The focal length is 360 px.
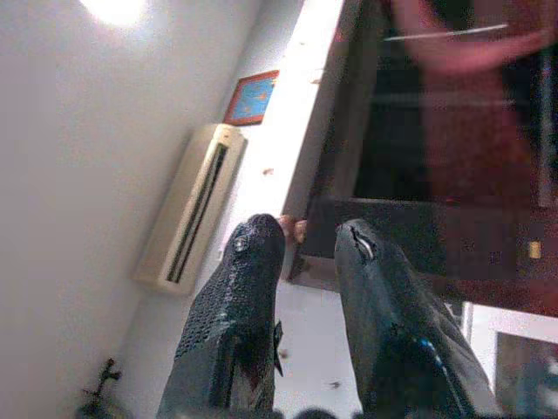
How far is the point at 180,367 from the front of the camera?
0.195 feet

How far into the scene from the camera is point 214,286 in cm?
6.9

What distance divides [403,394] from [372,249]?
1.10 inches

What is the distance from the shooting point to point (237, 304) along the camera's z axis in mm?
65

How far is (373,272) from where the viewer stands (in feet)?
0.232

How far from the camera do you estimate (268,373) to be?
2.53 inches

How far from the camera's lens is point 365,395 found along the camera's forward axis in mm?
66

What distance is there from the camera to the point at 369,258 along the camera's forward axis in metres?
0.074

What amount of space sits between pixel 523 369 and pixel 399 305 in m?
1.106

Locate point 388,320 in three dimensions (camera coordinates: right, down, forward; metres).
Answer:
(0.019, 0.019, 0.063)

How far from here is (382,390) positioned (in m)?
0.062

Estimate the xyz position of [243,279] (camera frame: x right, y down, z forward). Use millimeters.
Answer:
(-8, 13, 68)

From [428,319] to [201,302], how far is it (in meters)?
0.041

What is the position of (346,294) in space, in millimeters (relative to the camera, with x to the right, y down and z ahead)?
(14, 18, 76)

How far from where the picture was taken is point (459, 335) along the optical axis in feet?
0.206
